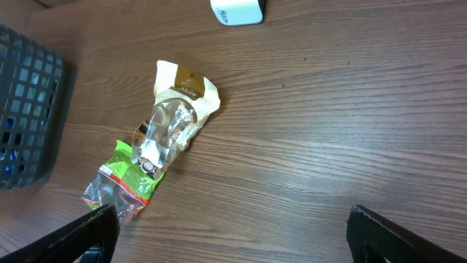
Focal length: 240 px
Relative to the hand, does the green packet fall on the left or right?
[a] right
[b] left
b
Please tell me the depth of the green packet as seen from the camera.
[a] 197.8 centimeters
[b] 96.0 centimeters
[c] 22.6 centimeters
[d] 46.6 centimeters
d
